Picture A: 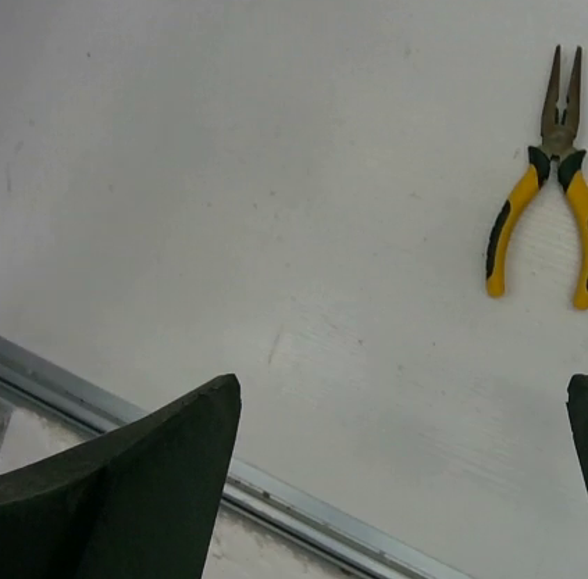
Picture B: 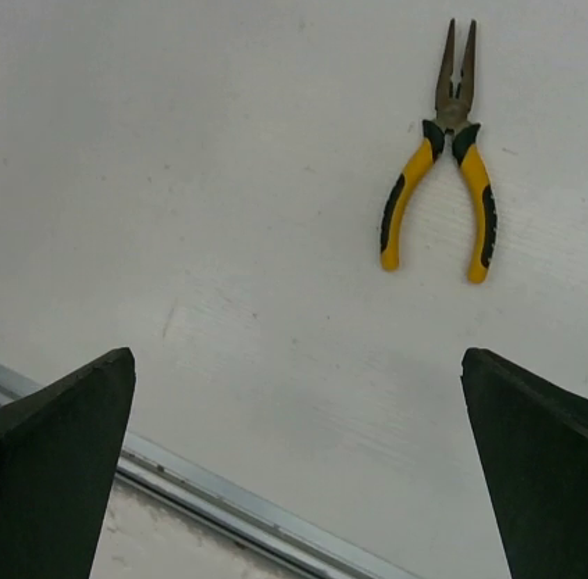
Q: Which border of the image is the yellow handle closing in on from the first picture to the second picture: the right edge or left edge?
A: left edge
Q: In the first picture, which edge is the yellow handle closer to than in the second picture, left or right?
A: right
